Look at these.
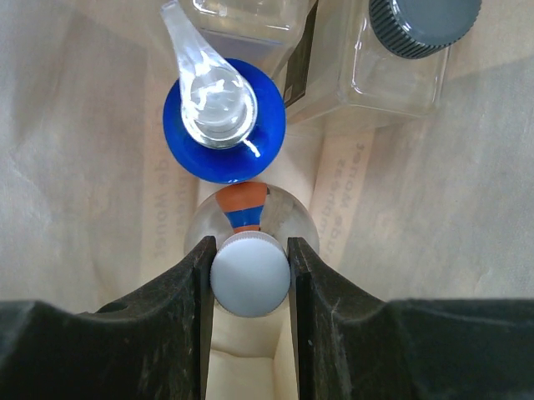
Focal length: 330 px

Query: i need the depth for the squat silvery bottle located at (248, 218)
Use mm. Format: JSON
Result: {"estimate_mm": 165}
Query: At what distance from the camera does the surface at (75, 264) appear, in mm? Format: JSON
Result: {"estimate_mm": 168}
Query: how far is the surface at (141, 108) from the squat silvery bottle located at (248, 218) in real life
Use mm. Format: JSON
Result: {"estimate_mm": 100}
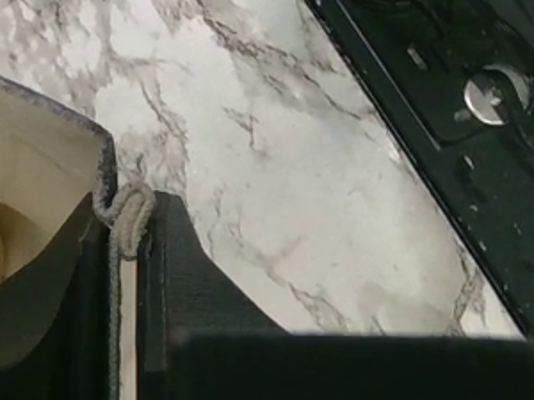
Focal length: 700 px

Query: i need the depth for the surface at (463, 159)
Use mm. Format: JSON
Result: {"estimate_mm": 358}
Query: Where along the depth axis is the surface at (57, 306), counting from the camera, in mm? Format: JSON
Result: {"estimate_mm": 86}
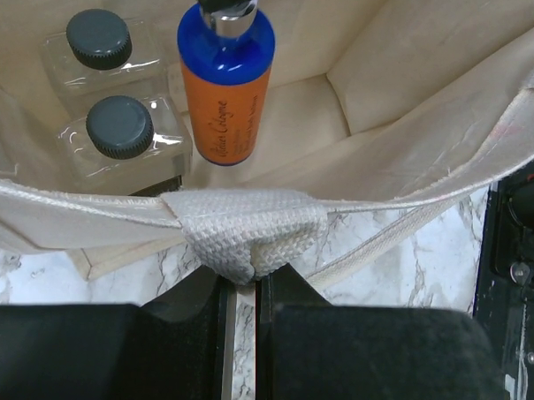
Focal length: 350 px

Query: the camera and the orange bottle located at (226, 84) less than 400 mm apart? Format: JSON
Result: {"estimate": true}
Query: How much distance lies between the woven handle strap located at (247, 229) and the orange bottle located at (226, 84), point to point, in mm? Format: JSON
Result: {"estimate_mm": 128}
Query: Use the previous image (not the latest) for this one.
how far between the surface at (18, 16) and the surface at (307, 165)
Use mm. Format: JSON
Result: {"estimate_mm": 183}
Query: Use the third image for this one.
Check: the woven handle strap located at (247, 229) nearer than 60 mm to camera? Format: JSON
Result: {"estimate": false}
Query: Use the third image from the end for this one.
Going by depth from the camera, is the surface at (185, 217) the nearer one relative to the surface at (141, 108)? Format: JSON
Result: {"estimate": false}
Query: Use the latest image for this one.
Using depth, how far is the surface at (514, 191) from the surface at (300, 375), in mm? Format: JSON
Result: {"estimate_mm": 530}
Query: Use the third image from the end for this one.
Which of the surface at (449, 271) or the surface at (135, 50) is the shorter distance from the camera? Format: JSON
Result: {"estimate": "surface at (449, 271)"}
